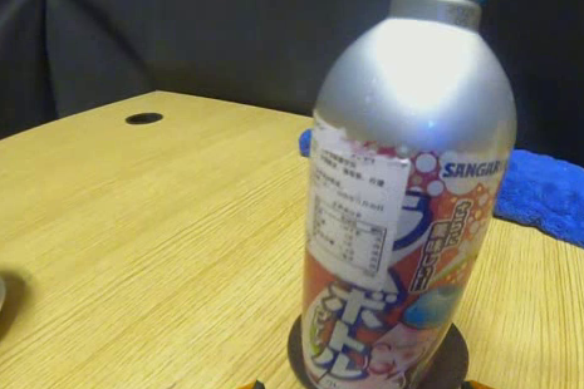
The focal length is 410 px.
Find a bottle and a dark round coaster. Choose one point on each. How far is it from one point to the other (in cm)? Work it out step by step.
Bottle: at (415, 124), depth ≈ 9.2 cm
Dark round coaster: at (442, 382), depth ≈ 18.2 cm
Offset across the image ≈ 10.7 cm
Depth offset = 18.2 - 9.2 = 9.0 cm
Straight-line distance = √(offset across the image² + depth offset²) = √(10.7² + 9.0²) = 14.0 cm
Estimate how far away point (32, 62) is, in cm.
48.6
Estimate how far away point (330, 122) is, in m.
0.104
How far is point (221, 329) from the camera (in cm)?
20.4
